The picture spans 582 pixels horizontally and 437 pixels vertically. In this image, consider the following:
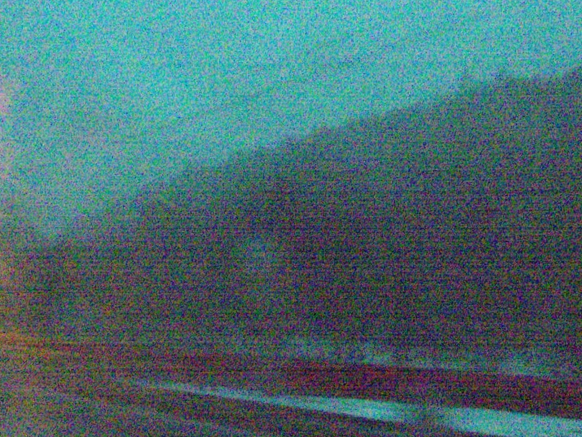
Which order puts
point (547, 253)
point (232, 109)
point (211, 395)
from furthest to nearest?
point (547, 253) > point (211, 395) > point (232, 109)

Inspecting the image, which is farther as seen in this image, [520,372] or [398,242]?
[398,242]

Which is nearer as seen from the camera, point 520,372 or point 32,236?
point 520,372

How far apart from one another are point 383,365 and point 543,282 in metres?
64.9

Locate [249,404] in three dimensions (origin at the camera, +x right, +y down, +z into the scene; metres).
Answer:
(-2.53, 11.11, 41.87)

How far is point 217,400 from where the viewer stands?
144 ft

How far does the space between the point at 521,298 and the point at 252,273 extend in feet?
104

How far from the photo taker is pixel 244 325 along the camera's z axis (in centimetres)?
6529

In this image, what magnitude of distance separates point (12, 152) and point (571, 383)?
4280 mm

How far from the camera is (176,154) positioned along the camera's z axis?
2.64 meters

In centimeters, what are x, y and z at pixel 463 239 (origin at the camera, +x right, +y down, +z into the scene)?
(1898, 223, 7552)

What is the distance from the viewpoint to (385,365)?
639 cm

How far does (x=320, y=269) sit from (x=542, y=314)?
74.4 ft

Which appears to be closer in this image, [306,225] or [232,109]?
[232,109]

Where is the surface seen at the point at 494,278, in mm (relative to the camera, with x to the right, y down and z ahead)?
(22511, 6443, 75395)

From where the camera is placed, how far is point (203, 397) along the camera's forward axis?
150 ft

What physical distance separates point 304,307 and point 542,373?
52.9 meters

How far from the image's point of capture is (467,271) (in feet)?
241

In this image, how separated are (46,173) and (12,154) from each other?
0.97ft

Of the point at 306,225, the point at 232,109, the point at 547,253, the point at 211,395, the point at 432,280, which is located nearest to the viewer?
the point at 232,109

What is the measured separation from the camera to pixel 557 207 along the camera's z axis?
68.1m

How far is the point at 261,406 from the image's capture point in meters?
41.4

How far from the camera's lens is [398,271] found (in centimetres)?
7669
